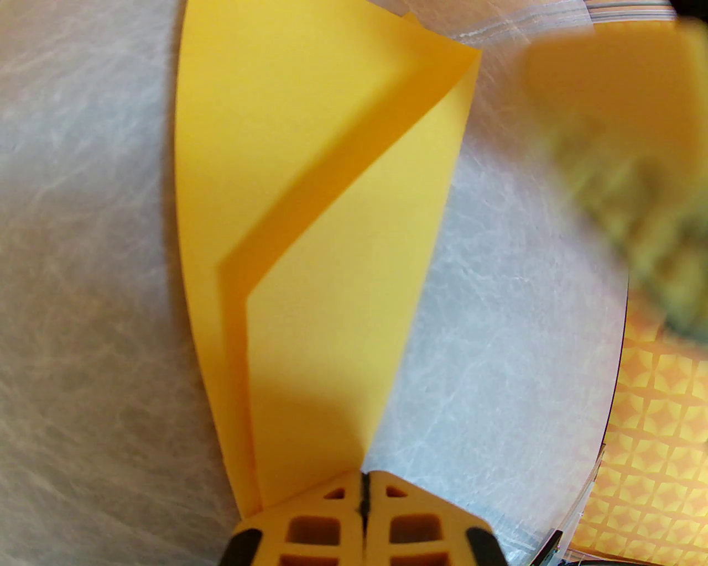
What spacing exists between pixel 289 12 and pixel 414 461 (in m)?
0.128

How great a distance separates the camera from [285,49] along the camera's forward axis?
63 millimetres

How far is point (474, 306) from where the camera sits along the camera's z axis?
0.119 meters

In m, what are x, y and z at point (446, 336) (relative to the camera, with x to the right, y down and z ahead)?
(0.028, 0.012, 0.110)

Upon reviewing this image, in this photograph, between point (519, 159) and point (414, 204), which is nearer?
point (414, 204)

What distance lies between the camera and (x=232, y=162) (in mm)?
61

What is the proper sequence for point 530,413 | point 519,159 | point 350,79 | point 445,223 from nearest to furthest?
point 350,79
point 445,223
point 519,159
point 530,413

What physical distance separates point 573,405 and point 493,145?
21.4 cm

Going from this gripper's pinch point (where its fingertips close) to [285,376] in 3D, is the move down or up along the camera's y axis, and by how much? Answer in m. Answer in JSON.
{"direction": "up", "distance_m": 0.030}

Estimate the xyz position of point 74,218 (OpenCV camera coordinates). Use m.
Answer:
(-0.045, -0.013, 0.046)

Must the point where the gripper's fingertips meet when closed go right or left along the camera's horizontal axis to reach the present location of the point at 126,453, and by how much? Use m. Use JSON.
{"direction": "left", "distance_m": 0.037}

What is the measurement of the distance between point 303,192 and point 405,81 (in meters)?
0.045

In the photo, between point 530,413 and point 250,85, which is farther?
point 530,413

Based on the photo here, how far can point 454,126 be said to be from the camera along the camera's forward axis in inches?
3.84

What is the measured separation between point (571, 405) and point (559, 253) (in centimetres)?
13.2

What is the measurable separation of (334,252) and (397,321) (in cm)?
2.7

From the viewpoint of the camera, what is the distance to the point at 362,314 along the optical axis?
8.6 centimetres

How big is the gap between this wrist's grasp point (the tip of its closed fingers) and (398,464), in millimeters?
23

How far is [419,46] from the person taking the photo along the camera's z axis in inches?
3.37

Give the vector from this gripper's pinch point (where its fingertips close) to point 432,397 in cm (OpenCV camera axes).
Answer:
(3.0, -1.5, 1.8)

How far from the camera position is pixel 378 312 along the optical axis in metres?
0.090

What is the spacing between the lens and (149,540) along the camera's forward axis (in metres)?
0.056

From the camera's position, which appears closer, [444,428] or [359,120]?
[359,120]

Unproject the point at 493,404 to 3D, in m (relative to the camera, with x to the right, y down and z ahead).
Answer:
(0.057, 0.043, 0.138)

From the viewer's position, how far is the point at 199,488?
6.4 centimetres

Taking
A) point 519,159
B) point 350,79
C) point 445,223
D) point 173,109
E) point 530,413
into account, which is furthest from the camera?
point 530,413

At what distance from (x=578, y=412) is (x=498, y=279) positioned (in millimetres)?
211
